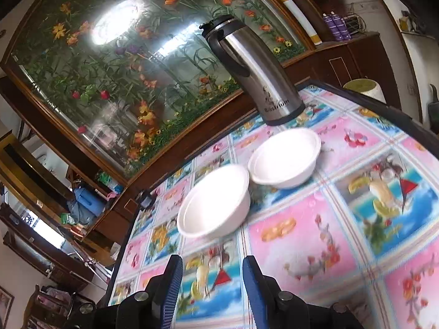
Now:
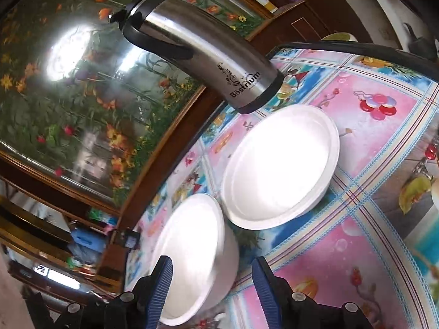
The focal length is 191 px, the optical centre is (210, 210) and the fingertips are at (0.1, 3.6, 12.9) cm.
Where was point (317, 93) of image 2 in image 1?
[322, 124]
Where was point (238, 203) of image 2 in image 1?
[257, 172]
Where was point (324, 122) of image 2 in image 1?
[316, 142]
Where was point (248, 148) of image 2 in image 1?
[267, 147]
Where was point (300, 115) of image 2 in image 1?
[305, 135]
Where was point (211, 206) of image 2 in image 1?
[240, 171]
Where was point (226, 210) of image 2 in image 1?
[250, 174]
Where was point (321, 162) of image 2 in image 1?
[310, 163]
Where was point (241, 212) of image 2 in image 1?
[258, 177]
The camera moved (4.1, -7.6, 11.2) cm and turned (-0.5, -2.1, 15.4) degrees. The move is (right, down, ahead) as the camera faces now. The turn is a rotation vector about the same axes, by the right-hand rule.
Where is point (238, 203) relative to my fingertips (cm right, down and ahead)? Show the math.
Same point in image 1: (257, 172)
Lens distortion: small
Corrected for the turn = (257, 172) rotated by (0.5, 2.1, -15.4) degrees = (252, 158)
Parallax in y = 158 - 203 = -45 px
Pixels from centre = 158 - 210 = -52 px
Depth = (focal length × move down - pixels from centre × move ahead) / parallax = (191 × (-7.6) - (-52) × 11.2) / (-45) = (-1451.6 - (-582.4)) / (-45) = -869.2 / (-45) = 19.3 cm
Right of the camera = (x - centre x) × depth / focal length = (238 - 210) × 19.3 / 191 = 2.8 cm
Down from the camera = (y - centre y) × depth / focal length = (203 - 210) × 19.3 / 191 = -0.7 cm
From the fingertips = (right, down, depth) - fingertips = (2.8, -0.7, 19.3) - (0.1, 3.6, 12.9) = (2.7, -4.3, 6.4) cm
If I closed now, would that point be between the fingertips? no
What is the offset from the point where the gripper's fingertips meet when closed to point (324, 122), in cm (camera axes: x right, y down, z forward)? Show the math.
Same point in image 1: (316, 142)
Lens distortion: too large to triangulate
Depth by eye ≈ 12.1 cm
Right of the camera ≈ 9.2 cm
Down from the camera ≈ -7.1 cm
From the fingertips = (right, down, depth) - fingertips = (9.2, -7.1, 12.1) - (0.1, 3.6, 12.9) = (9.1, -10.7, -0.8) cm
If I closed now, would that point be between the fingertips? no
